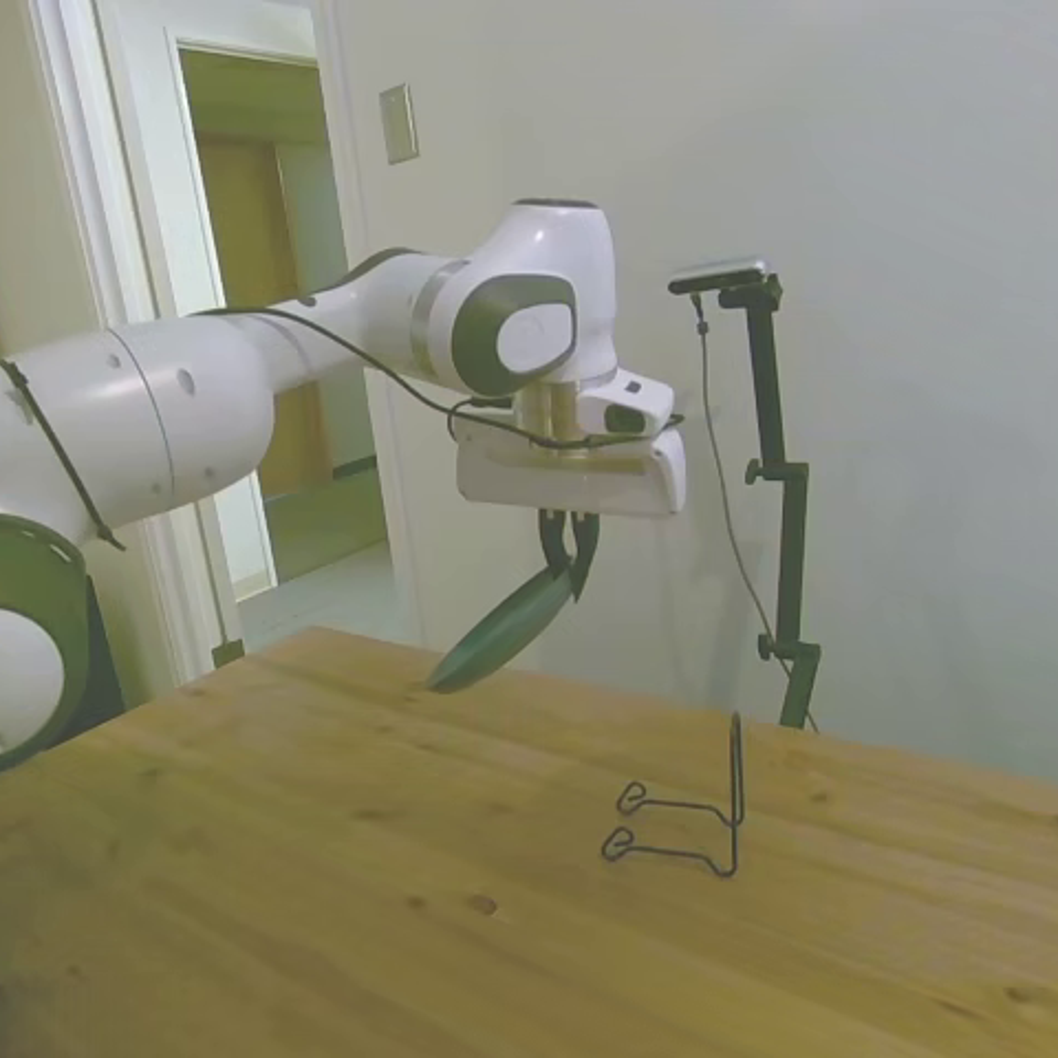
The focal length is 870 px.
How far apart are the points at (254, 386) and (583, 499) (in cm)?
33.9
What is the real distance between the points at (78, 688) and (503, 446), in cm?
43.4
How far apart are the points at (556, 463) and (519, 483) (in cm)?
4.0
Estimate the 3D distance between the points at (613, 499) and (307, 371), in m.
0.273
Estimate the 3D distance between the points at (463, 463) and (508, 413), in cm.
6.1
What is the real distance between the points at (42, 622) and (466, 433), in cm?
43.4
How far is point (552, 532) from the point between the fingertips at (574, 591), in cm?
7.0
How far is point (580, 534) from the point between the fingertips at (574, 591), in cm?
7.0
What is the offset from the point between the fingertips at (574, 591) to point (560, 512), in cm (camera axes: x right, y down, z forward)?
-1.9, -7.3, -4.7
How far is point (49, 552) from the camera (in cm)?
41.3
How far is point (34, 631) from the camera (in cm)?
38.6
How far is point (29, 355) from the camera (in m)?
0.444
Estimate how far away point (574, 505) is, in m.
0.745
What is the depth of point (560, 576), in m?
0.790
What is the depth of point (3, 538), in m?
0.400
